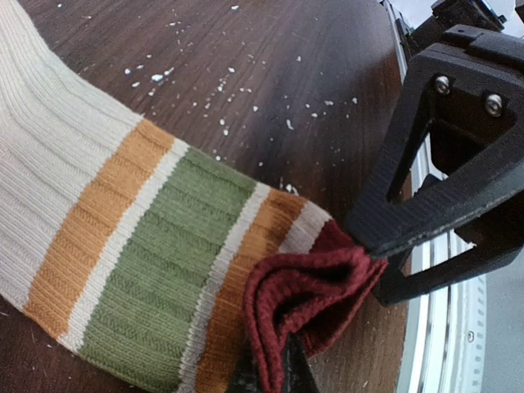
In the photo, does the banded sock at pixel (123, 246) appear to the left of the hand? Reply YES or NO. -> YES
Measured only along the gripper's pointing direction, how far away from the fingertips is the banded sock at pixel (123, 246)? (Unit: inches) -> 0.2 in
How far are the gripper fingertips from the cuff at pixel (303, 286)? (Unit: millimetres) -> 32 mm
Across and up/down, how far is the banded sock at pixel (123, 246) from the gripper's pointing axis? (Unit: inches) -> 2.0 in left; 1.5 in up
